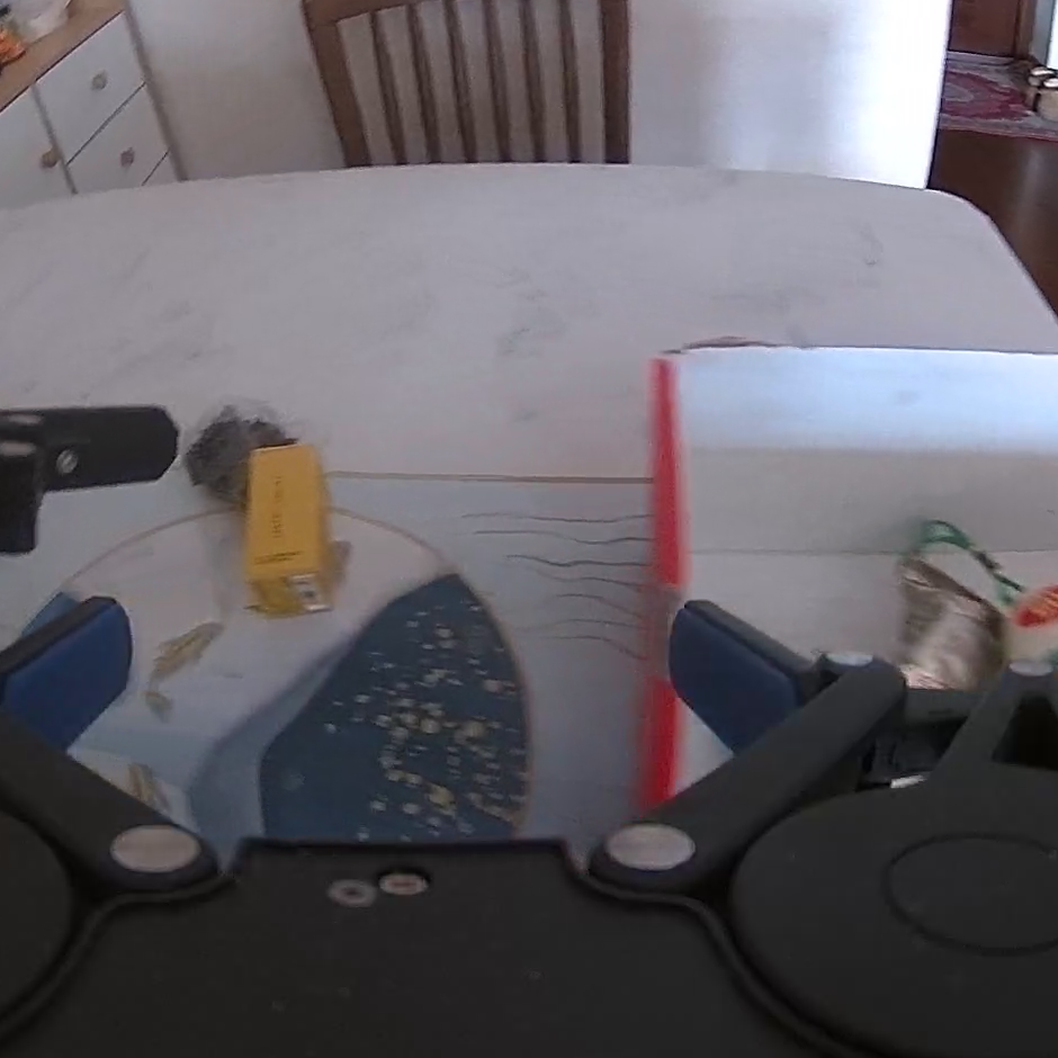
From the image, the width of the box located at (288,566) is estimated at 3 cm.
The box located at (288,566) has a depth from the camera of 33 cm.
